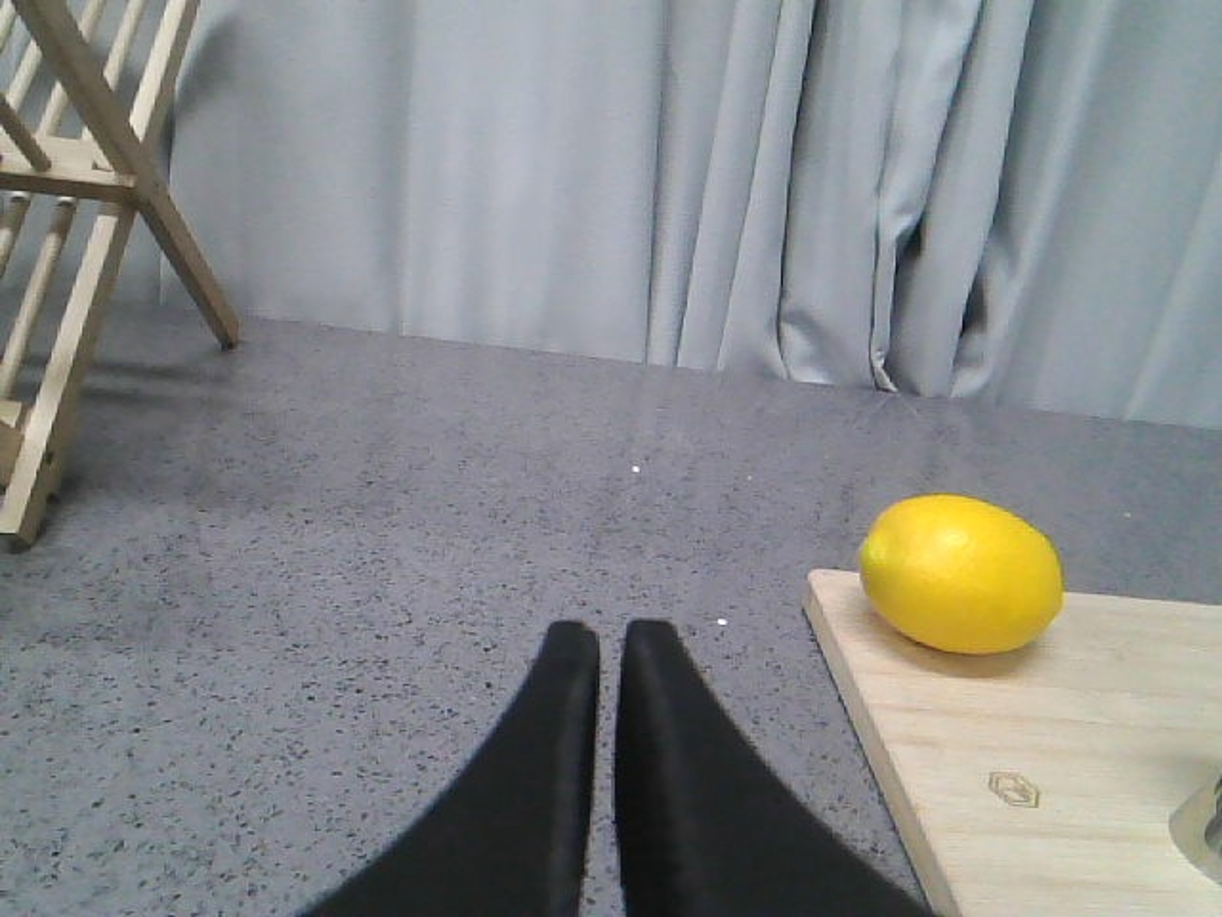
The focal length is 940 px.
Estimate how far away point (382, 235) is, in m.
0.72
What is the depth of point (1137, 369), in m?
0.79
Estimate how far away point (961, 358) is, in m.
0.77
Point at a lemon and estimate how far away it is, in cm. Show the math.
Pixel: (961, 574)
Opposite edges: (937, 646), (985, 503)
Size in pixels = sqrt((985 - 937)**2 + (646 - 503)**2) = 151 px
Physical size ~ 6.1 cm
Depth = focal length * physical size / size in pixels = 940 * 6.1 / 151 = 38.0 cm
